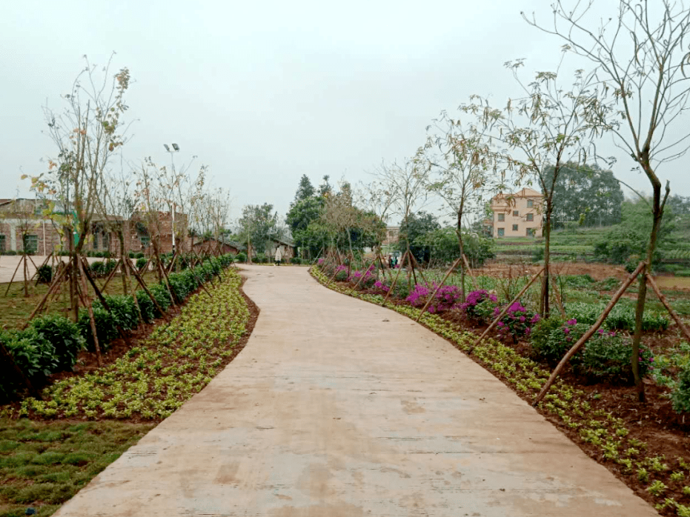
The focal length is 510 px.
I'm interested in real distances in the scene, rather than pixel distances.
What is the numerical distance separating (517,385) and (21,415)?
5.00 meters

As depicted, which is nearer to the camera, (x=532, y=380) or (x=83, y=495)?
(x=83, y=495)

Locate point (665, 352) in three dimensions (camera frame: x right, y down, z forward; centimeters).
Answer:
(454, 133, 730)

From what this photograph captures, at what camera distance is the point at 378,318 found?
10752 millimetres

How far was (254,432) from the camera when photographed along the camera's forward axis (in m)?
4.12

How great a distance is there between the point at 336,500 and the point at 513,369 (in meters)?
4.04

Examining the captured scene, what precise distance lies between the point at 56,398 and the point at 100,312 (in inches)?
88.1

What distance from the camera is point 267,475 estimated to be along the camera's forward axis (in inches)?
130

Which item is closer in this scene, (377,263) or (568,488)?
(568,488)

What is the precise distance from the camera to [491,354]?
23.6ft

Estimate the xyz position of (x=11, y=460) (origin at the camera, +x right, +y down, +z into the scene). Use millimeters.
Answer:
(-2364, 1432, 3546)

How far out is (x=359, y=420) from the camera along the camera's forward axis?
4.48m

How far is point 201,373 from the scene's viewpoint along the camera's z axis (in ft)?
20.3

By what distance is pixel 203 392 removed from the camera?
5274 millimetres

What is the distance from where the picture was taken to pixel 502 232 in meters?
25.5

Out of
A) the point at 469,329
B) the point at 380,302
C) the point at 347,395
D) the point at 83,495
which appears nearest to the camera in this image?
the point at 83,495

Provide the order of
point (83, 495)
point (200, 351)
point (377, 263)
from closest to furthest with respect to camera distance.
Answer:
point (83, 495) < point (200, 351) < point (377, 263)

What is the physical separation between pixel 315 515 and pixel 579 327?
4.47 m

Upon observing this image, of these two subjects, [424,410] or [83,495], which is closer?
[83,495]

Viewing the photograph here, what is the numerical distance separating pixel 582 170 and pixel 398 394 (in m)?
3.72

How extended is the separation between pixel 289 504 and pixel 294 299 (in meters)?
11.4

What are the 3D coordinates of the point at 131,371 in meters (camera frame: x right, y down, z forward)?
(-2.61, 1.38, 6.17)

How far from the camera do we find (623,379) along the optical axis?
5.33 metres
